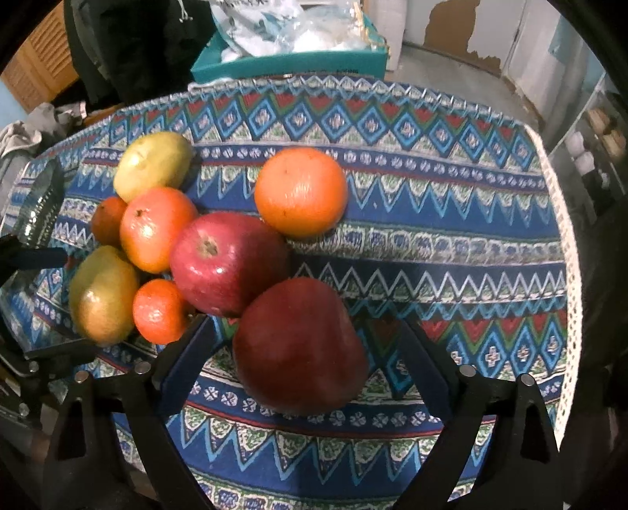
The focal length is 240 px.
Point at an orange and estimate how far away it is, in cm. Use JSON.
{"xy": [302, 192], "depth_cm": 14.2}
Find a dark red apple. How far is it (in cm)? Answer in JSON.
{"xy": [299, 355], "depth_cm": 9.1}
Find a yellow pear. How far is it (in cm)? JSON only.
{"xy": [157, 160], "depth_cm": 16.3}
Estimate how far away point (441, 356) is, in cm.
7.4
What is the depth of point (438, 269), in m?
0.163
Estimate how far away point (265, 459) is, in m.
0.114
